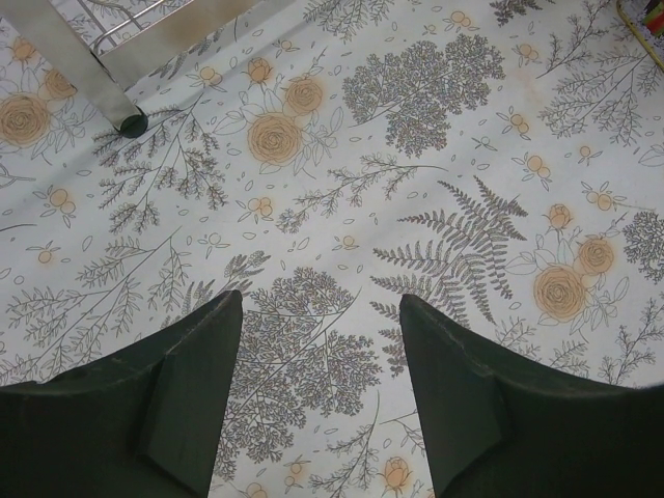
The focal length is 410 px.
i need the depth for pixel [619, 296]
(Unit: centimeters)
From where the picture was taken, pixel [619, 296] is about 29.7 centimeters away.
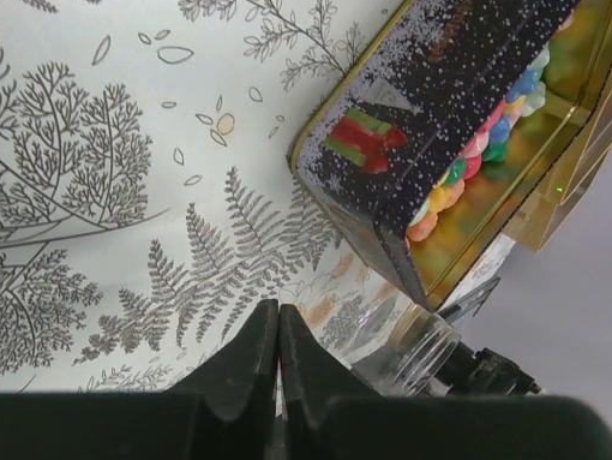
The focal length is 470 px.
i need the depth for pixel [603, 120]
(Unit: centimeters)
From where the picture was taken, pixel [603, 120] is about 47.5 centimeters away.
